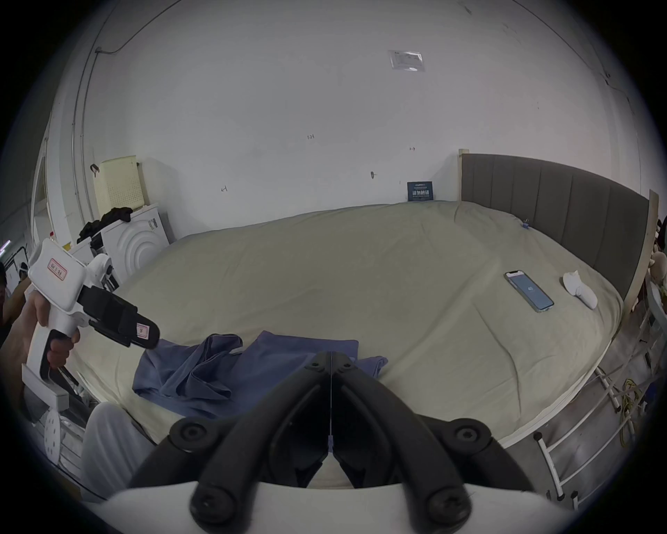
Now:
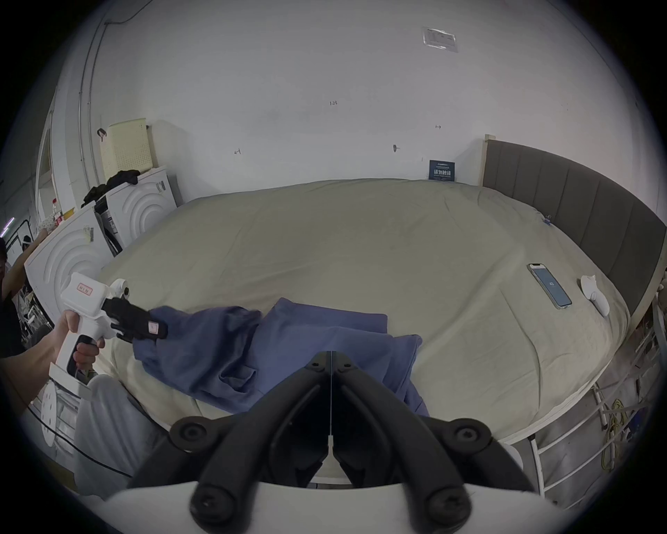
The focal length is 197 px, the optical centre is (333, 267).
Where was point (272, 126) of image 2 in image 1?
[255, 162]
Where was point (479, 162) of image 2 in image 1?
[456, 177]
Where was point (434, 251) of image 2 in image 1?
[407, 275]
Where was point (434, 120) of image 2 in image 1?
[408, 143]
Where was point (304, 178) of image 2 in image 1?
[288, 211]
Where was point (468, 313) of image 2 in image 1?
[437, 331]
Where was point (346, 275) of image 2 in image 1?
[322, 306]
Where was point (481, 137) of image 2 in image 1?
[455, 152]
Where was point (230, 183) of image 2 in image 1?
[219, 219]
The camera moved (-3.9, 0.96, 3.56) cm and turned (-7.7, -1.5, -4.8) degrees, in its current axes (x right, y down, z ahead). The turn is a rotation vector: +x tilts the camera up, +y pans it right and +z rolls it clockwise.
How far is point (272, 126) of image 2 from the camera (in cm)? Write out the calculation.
In image 1: (255, 162)
Lens distortion: too large to triangulate
Depth by eye: about 94.0 cm
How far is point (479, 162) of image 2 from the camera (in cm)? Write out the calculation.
In image 1: (456, 177)
Lens distortion: too large to triangulate
Depth by eye: about 92.6 cm
